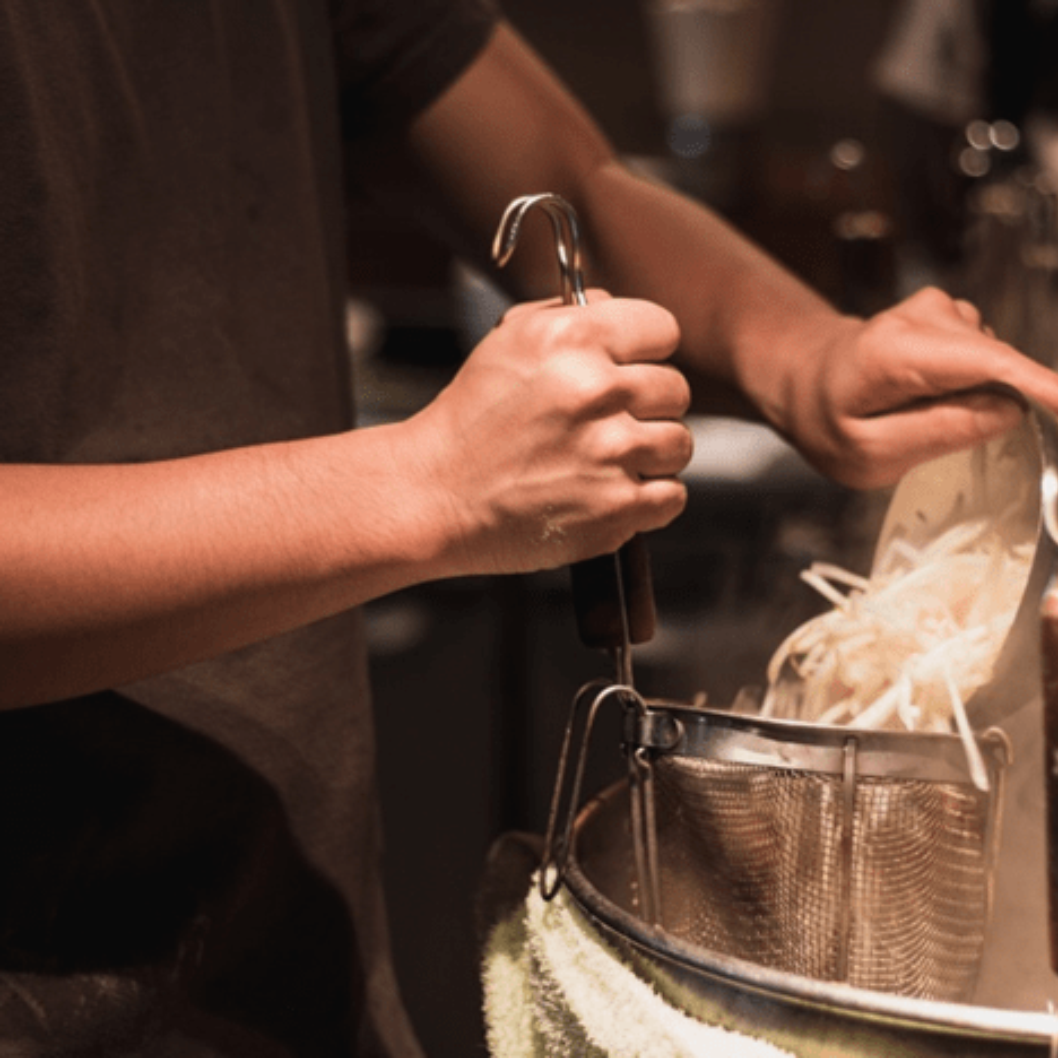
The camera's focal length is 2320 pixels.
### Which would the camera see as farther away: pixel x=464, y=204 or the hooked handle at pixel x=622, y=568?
Pixel x=464, y=204

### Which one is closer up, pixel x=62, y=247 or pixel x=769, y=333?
Pixel x=62, y=247

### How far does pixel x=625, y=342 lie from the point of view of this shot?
33.8 inches

